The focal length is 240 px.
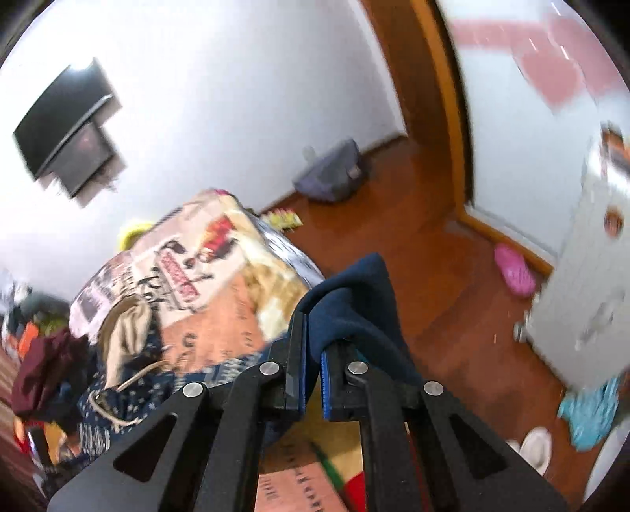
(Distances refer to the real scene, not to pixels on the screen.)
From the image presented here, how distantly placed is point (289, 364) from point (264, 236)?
0.561 meters

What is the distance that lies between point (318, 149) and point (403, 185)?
24.59 inches

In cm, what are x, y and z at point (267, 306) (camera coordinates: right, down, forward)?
(-5.5, 6.3, 32.4)

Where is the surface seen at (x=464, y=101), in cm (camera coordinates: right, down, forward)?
(53.6, -54.3, 56.1)

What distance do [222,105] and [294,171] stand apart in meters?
0.649

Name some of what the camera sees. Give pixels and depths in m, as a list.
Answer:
- bed (220,252): 0.554 m

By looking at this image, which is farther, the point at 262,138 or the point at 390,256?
the point at 262,138

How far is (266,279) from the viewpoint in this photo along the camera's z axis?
37.6 centimetres

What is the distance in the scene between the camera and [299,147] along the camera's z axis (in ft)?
4.824

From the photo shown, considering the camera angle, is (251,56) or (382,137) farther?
(382,137)

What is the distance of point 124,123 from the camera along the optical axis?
89.1 cm

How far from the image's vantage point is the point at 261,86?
45.22 inches

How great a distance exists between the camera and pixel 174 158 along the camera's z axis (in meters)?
1.149

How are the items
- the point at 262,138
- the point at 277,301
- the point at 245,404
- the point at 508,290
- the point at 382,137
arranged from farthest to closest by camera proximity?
1. the point at 382,137
2. the point at 262,138
3. the point at 508,290
4. the point at 277,301
5. the point at 245,404

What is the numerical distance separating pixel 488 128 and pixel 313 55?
1204 millimetres

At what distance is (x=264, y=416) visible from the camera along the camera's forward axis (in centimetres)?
6.7

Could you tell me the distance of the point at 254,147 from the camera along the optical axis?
134.1cm

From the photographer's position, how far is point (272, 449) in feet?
0.520
